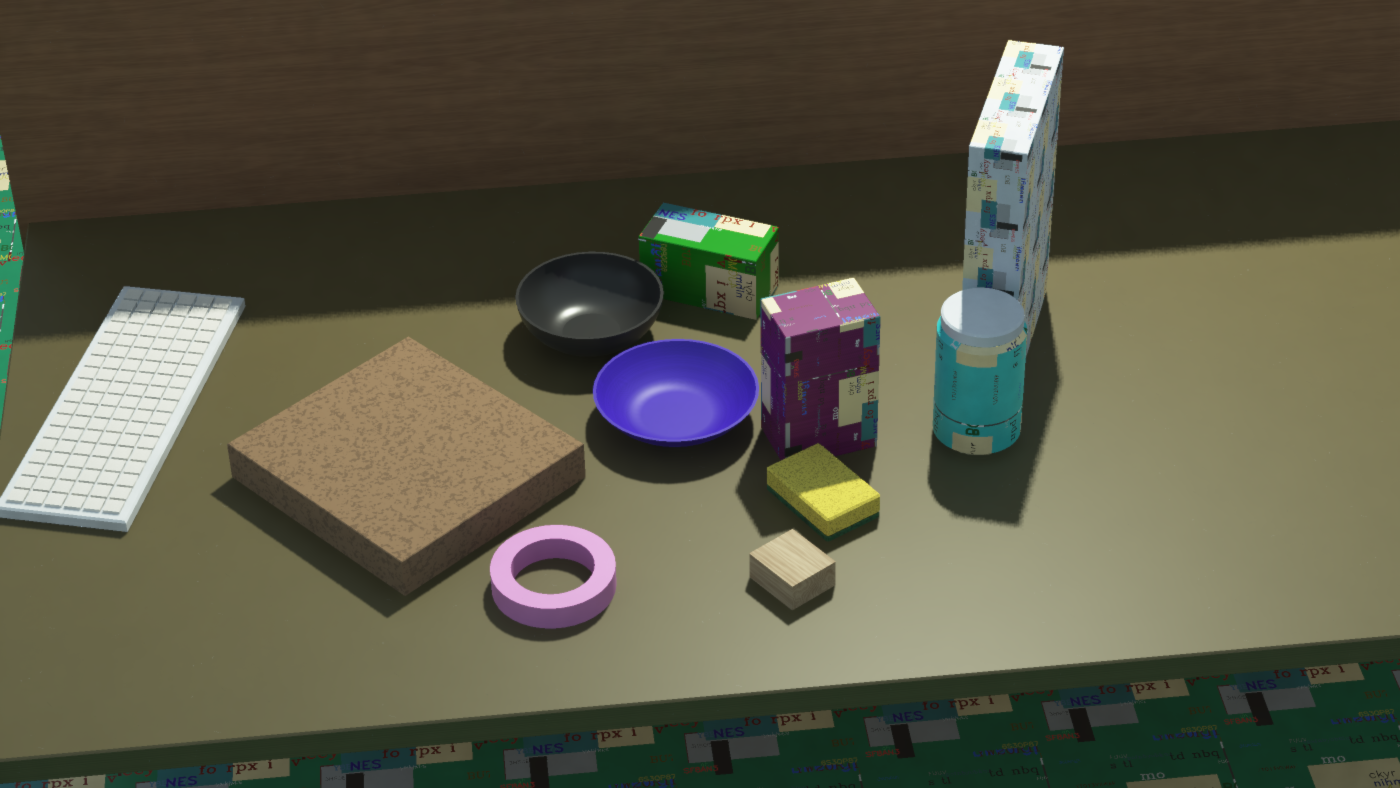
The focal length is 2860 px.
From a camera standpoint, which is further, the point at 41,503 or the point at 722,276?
the point at 722,276

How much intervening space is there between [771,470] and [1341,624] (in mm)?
538

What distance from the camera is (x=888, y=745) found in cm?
329.0

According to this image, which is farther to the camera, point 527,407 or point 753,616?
point 527,407

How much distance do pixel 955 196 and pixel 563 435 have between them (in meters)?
0.607

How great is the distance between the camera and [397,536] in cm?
258.7

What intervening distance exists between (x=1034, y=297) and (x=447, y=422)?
1.963ft

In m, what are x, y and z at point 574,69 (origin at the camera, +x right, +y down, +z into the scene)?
(-0.133, -0.343, 3.021)

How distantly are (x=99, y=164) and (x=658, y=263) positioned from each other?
617 millimetres

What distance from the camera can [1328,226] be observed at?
3017 millimetres

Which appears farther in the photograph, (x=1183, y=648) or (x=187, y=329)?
(x=187, y=329)

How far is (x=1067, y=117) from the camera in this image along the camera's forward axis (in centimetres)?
312.6

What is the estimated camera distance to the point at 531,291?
2894 mm

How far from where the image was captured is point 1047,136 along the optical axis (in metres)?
2.737

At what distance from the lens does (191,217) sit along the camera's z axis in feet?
10.064

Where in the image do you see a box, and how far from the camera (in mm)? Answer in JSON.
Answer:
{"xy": [711, 259], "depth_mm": 2879}

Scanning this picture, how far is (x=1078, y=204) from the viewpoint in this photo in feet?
10.031

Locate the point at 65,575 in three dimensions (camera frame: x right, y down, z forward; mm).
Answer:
(-581, 166, 2616)
